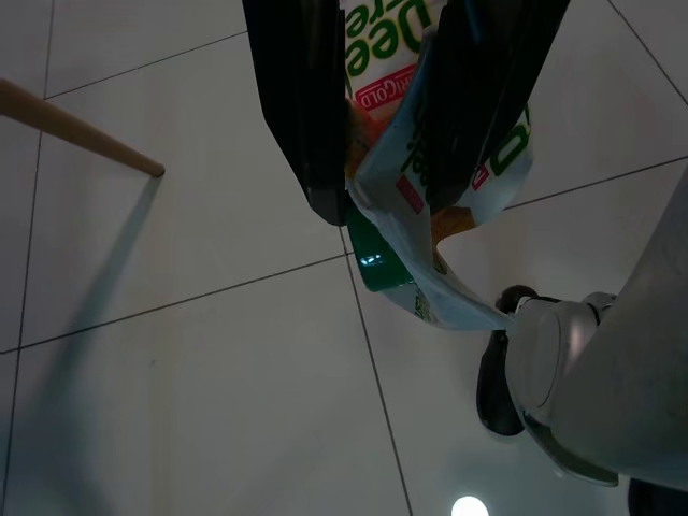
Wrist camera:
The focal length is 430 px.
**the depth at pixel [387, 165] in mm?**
about 80 mm

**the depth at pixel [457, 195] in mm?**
about 84 mm

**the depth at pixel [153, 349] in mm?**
about 630 mm

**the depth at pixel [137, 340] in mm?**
about 639 mm

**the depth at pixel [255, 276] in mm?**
about 638 mm

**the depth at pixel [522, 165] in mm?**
about 105 mm

